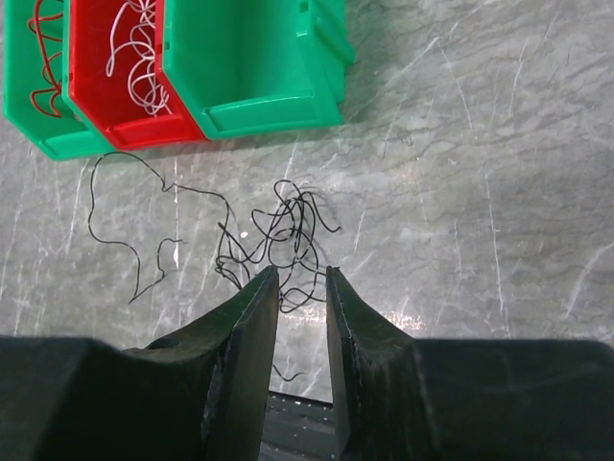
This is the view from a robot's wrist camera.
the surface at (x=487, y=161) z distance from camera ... 9.5 in.
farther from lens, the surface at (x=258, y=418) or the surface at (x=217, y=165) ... The surface at (x=217, y=165).
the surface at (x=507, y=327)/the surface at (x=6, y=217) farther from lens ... The surface at (x=6, y=217).
